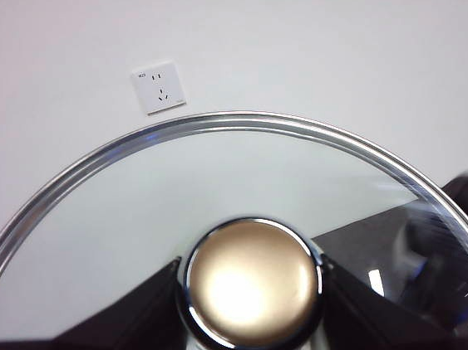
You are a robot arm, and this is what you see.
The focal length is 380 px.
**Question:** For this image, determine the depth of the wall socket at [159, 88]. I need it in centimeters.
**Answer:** Roughly 69.2cm.

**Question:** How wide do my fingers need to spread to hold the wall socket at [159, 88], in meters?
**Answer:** Close to 0.081m.

